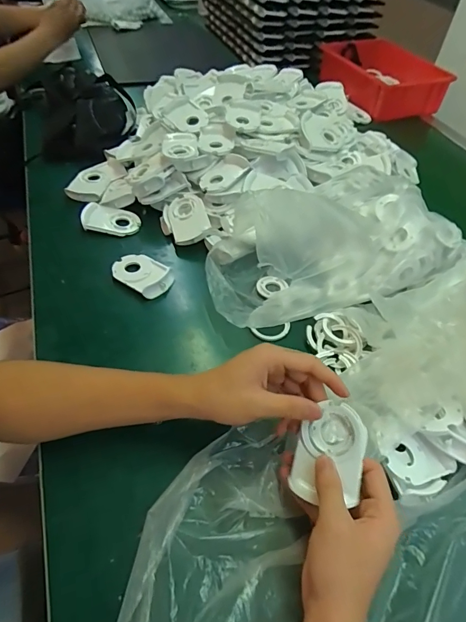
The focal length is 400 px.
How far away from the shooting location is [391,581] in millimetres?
330

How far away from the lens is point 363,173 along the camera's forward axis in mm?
617

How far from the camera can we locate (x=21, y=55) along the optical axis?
37.05 inches

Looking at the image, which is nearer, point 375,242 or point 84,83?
point 375,242

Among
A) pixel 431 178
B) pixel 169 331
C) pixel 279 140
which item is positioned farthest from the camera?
pixel 431 178

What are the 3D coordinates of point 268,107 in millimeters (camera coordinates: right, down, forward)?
(66, -383, 755)

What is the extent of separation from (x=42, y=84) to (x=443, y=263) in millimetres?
930

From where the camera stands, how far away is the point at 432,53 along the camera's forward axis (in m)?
1.268

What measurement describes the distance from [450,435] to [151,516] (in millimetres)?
285

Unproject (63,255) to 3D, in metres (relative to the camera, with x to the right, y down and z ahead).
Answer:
(-0.244, -0.079, 0.573)

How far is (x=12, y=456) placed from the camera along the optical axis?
2.996 feet

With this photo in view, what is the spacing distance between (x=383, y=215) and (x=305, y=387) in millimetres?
309

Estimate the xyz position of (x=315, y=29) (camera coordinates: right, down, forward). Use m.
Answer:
(0.224, -0.769, 1.100)

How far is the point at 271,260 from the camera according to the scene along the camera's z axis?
0.490 meters

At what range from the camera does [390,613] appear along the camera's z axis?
314 mm

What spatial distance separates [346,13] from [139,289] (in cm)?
107.2

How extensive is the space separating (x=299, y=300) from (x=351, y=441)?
21.7 cm

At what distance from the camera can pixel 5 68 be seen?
920mm

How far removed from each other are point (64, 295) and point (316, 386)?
13.54 inches

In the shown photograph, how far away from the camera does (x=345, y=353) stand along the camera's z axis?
47.3 cm

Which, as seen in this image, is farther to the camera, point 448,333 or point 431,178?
point 431,178

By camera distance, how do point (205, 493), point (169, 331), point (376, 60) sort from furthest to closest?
point (376, 60) → point (169, 331) → point (205, 493)

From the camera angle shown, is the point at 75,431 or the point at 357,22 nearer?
the point at 75,431
